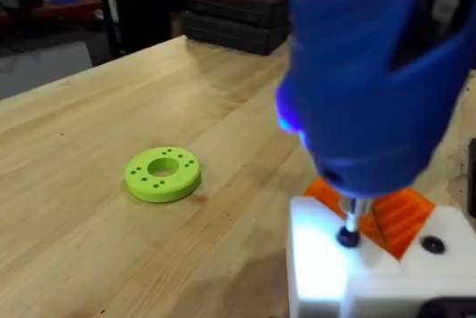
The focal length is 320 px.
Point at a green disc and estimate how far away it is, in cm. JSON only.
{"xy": [163, 172], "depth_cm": 41.5}
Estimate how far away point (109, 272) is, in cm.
30.7
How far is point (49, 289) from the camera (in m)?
0.289
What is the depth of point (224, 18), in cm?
77.3
